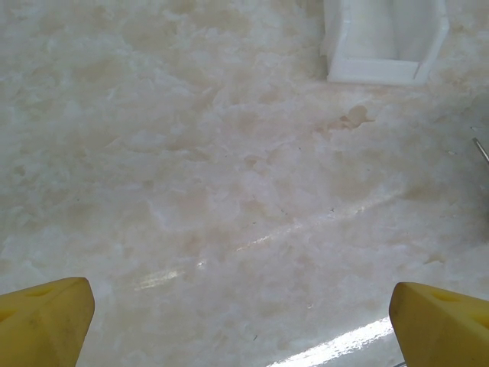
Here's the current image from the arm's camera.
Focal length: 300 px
In the wrist view, how should the gripper be shifted to sit in line with the white bin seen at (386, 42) (centimeters)?
=> Right 19.9 cm, up 7.0 cm.
Along the gripper's pointing direction, how far is the fingertip plane from the white bin (centimeters)?
=> About 38.8 cm.
